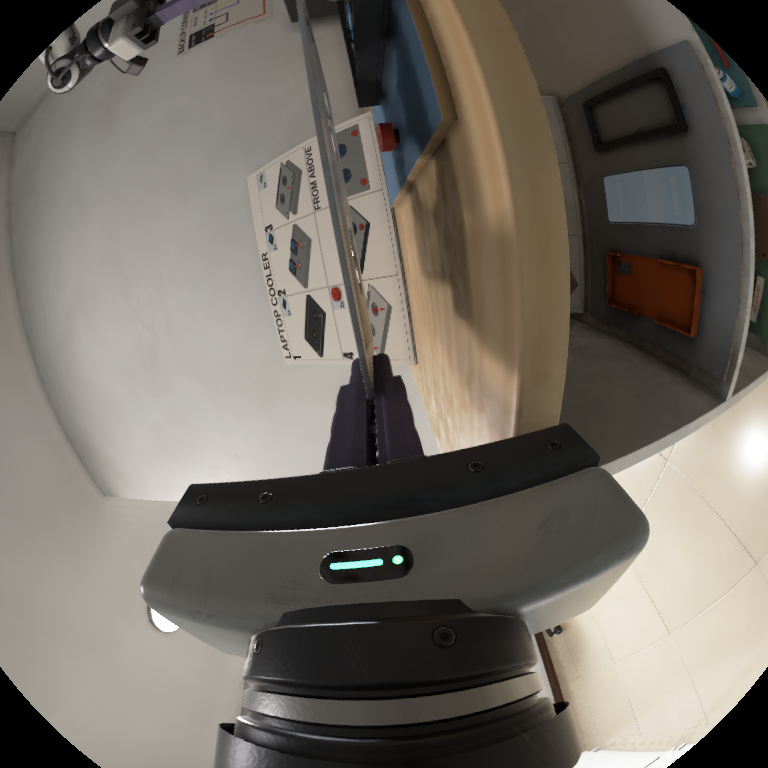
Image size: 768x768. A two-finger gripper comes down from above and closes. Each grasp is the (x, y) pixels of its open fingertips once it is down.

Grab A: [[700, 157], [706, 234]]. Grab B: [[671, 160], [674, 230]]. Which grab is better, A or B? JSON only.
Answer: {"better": "B", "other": "misses"}

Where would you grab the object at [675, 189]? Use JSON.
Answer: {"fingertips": [[663, 161], [671, 230]]}

